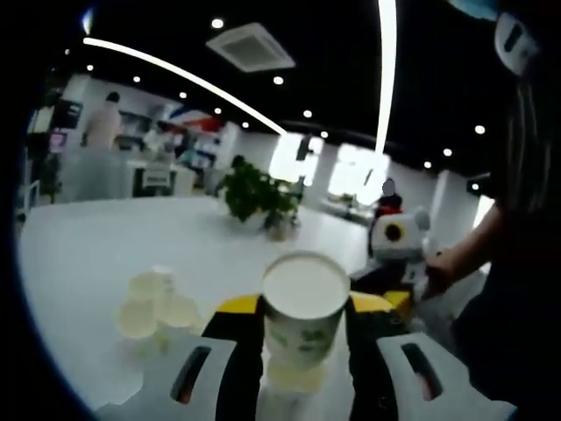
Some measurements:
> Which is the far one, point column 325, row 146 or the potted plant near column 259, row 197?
point column 325, row 146
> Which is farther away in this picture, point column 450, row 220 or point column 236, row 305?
point column 450, row 220
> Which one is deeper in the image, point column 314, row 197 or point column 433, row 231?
point column 314, row 197
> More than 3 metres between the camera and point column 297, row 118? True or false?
True.
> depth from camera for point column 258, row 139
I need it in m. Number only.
6.12
